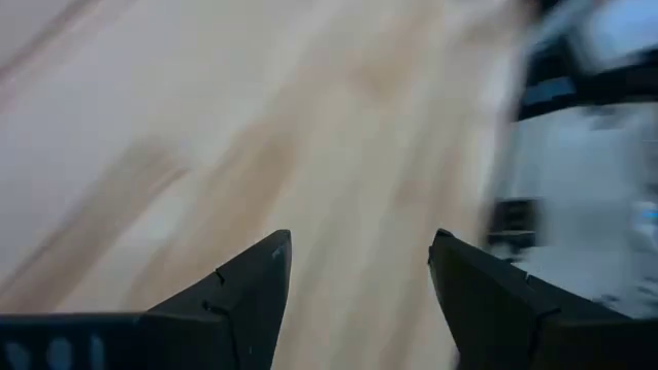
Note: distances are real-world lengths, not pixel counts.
| d(pixel 327,355, pixel 207,194) | 15 cm. |
| Euclidean distance pixel 38,258 to pixel 458,230 | 36 cm. |
| relative depth pixel 458,230 wrt pixel 399,264 | 5 cm. |
| pixel 38,258 distance to camera | 16 cm. |
| camera range to pixel 327,355 | 26 cm. |
